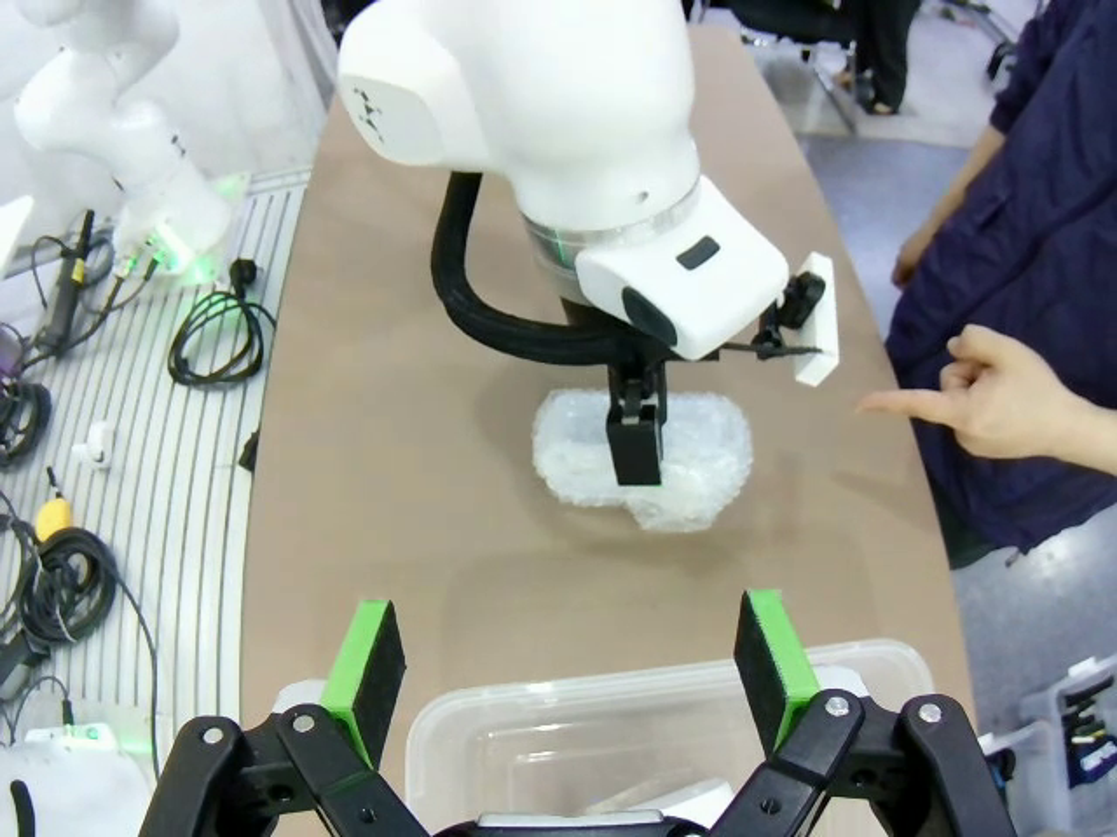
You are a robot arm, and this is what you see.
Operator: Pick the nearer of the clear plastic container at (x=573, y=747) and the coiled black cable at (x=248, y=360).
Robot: the clear plastic container
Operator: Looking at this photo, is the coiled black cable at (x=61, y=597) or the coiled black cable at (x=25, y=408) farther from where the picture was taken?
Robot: the coiled black cable at (x=25, y=408)
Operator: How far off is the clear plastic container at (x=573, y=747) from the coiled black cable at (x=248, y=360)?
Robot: approximately 611 mm
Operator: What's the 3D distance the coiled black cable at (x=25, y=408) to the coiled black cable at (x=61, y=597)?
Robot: approximately 347 mm
